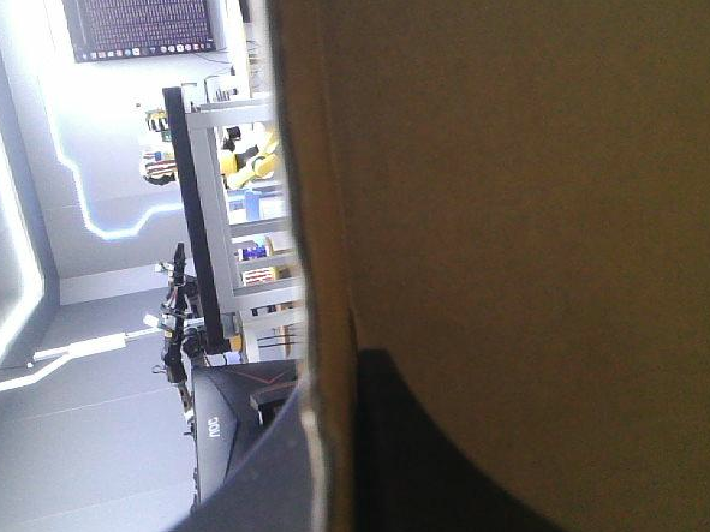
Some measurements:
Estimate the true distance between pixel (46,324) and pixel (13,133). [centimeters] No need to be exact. 150 cm
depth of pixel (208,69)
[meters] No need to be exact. 4.72 m
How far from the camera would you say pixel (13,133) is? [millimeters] 4459 mm
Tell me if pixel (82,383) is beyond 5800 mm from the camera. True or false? false
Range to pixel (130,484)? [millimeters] 3436 mm
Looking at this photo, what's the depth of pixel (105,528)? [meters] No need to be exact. 3.21 m
